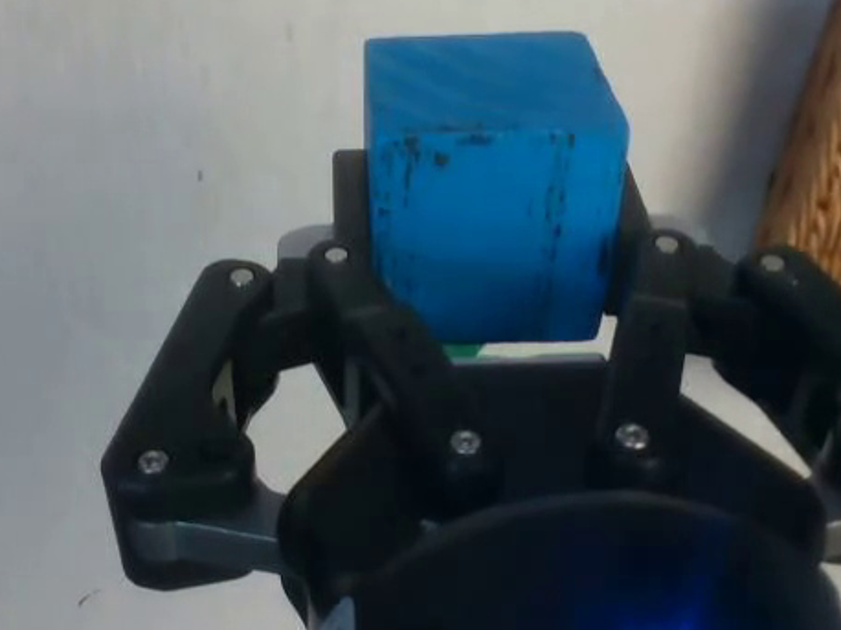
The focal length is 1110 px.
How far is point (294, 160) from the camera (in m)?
0.463
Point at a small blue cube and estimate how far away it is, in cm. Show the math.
Pixel: (491, 180)
Endpoints: (370, 197), (624, 188)
Size in the image = √((624 - 370)² + (197 - 188)²) = 254 px
Real size ≈ 4.1 cm
Distance from the camera = focal length × real size / size in the image = 1110 × 4.1 / 254 = 17.9 cm
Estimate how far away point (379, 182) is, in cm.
18.1
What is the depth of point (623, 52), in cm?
45.7
